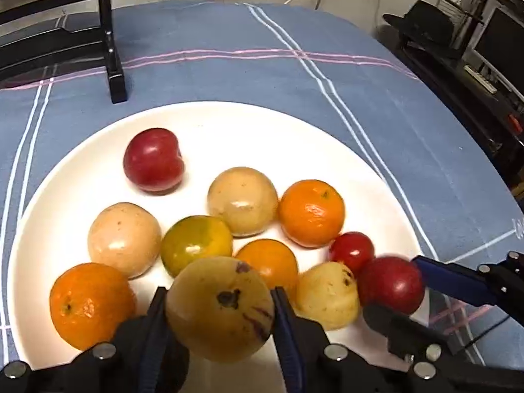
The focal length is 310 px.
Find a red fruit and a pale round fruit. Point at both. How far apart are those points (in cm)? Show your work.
Red fruit: pixel (153, 164), depth ≈ 18.6 cm
Pale round fruit: pixel (242, 195), depth ≈ 18.1 cm
Difference across the image ≈ 5.8 cm
Depth difference = 18.6 − 18.1 = 0.5 cm
Total distance = √(difference across the image² + depth difference²) = √(5.8² + 0.5²) = 5.8 cm
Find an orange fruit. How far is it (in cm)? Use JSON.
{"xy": [93, 298], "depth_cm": 12.6}
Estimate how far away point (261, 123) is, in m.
0.23
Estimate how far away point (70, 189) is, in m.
0.18
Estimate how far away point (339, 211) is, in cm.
17.8
